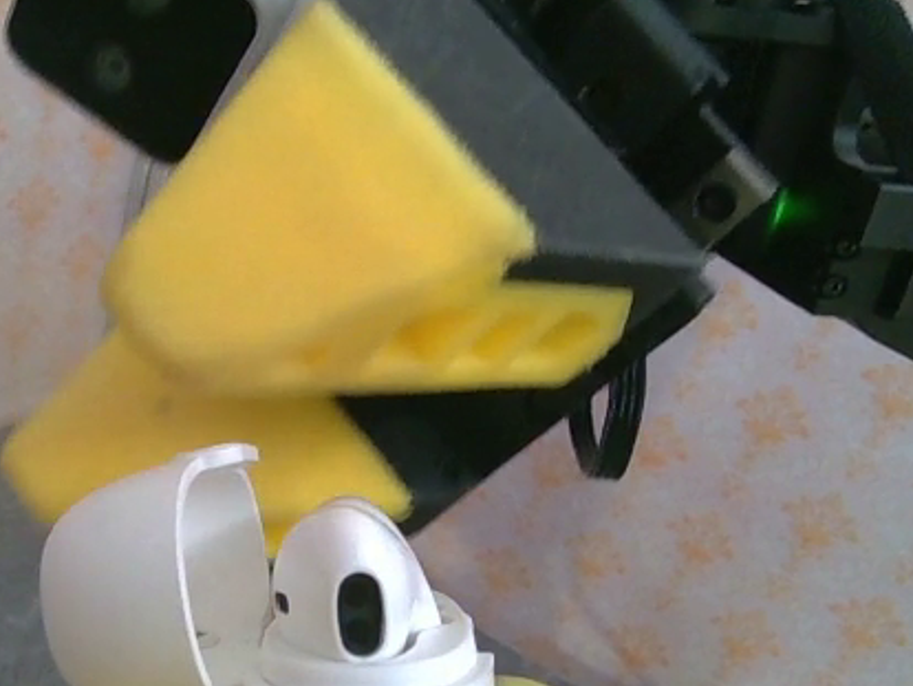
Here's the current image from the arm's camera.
Distance from the lid @ column 157, row 592 to the earbud @ column 353, row 594? Report lengths in centimeters.

I get 1.5 cm.

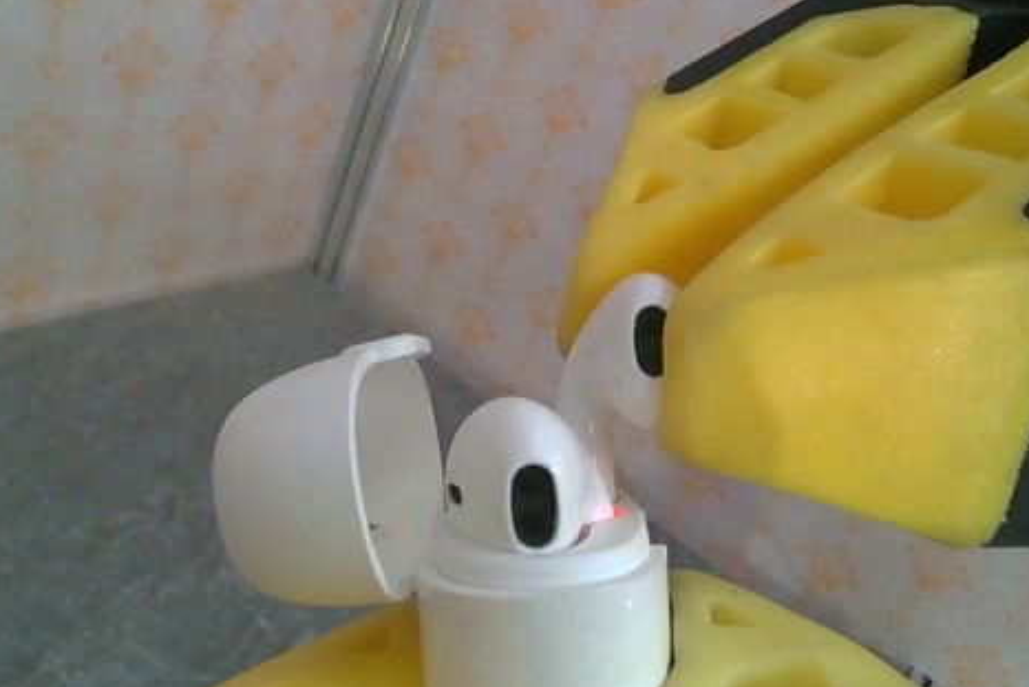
Distance from the lid @ column 330, row 480 to the earbud @ column 526, row 491? Report lengths in centimeters.

I get 1.5 cm.

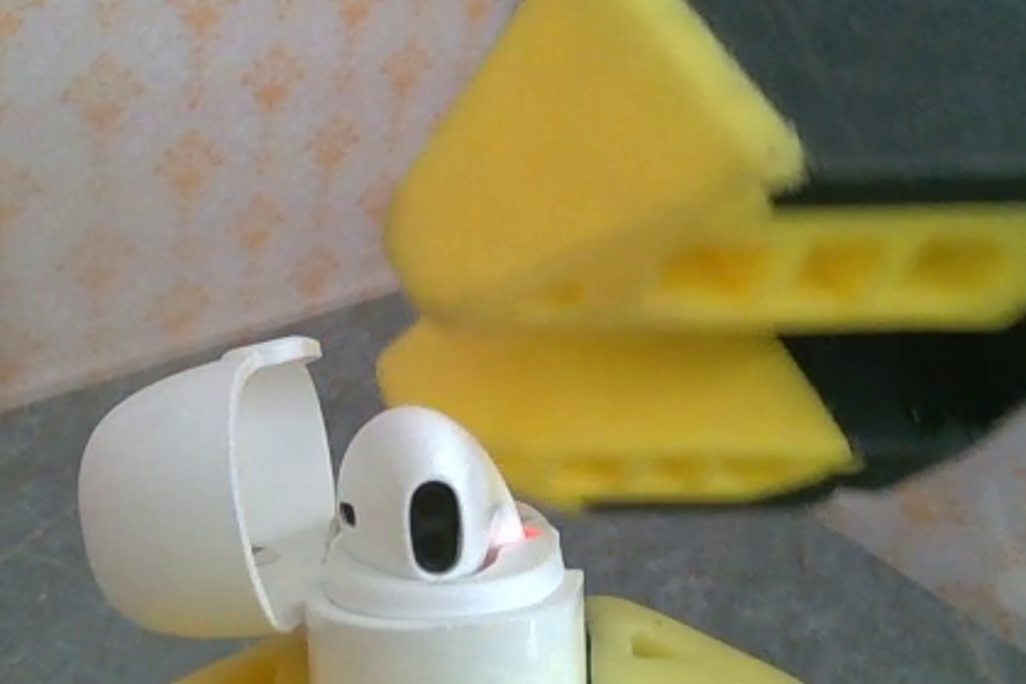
Distance from the white earbud @ column 428, row 509 to the lid @ column 206, row 477? Report lengths in centimeters.

I get 1.5 cm.

